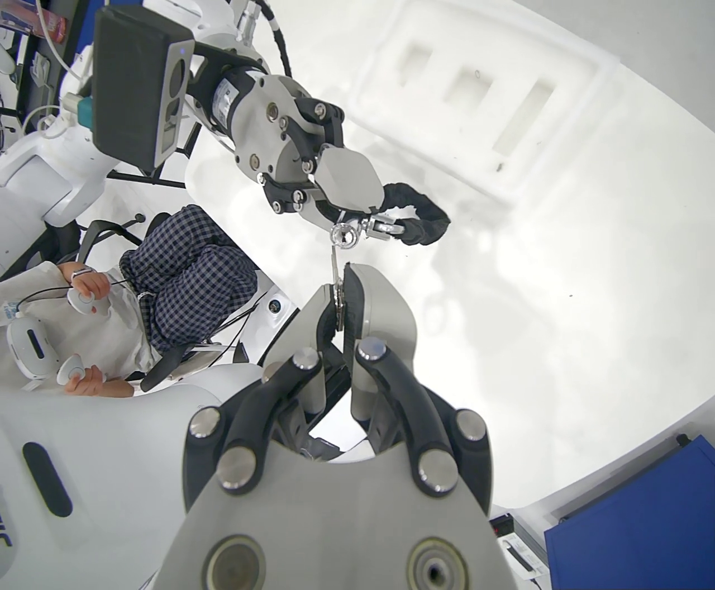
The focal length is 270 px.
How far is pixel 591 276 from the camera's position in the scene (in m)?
0.350

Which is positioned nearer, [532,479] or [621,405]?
[621,405]

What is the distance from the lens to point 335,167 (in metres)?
0.165

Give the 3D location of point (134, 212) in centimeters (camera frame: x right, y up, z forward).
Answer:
(-140.8, 46.2, 169.6)

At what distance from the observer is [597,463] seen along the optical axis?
375 millimetres

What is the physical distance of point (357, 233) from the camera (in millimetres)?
178

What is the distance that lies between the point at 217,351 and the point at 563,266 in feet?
3.811

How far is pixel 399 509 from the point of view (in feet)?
0.169

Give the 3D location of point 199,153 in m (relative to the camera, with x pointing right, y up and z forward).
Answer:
(-0.353, 0.306, 0.614)

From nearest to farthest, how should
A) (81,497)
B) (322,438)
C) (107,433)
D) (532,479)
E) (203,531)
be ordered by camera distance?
(203,531) → (81,497) → (107,433) → (532,479) → (322,438)

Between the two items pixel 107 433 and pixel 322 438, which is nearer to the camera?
pixel 107 433

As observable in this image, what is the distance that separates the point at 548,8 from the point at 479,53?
0.172m

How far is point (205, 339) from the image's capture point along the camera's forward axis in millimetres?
917

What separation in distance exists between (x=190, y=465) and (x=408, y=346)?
0.237 ft

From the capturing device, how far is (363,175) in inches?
7.06

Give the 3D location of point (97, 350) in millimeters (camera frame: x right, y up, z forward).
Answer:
(-696, -189, 700)

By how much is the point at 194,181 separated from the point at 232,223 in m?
0.159

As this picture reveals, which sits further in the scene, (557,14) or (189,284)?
(189,284)

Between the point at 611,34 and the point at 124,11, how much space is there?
0.586 metres

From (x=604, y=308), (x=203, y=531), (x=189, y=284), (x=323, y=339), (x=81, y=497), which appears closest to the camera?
(x=203, y=531)

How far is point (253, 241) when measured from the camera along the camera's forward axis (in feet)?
1.926

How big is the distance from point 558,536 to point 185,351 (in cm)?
150.5

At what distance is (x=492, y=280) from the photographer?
40.5 cm
